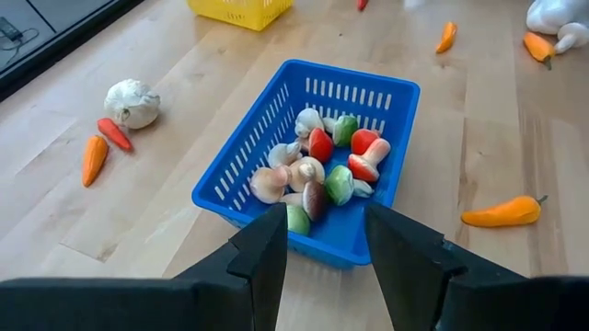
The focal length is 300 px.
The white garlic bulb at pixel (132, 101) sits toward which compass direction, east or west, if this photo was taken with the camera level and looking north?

west

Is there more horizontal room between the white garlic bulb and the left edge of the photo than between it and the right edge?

no

